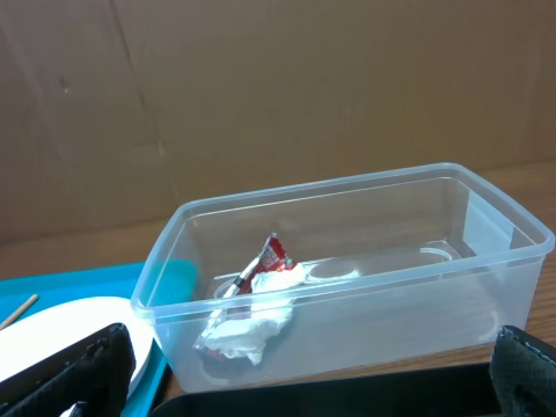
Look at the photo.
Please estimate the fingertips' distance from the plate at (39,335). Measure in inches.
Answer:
15.5
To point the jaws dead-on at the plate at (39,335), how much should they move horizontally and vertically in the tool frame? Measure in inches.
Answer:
left 10.6 / down 7.8
